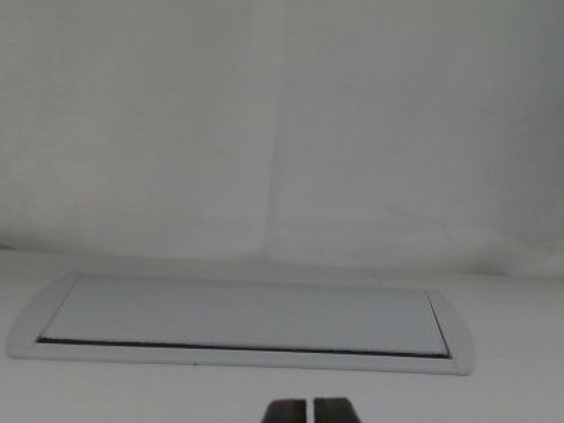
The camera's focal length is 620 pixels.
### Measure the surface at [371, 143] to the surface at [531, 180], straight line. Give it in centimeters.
Approximately 15.3 cm

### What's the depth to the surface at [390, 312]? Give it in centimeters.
Approximately 51.1 cm

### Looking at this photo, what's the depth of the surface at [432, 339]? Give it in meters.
Approximately 0.476 m

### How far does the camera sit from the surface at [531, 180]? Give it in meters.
Approximately 0.550 m

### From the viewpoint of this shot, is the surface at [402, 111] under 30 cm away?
Nope

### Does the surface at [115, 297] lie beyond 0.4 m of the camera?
Yep

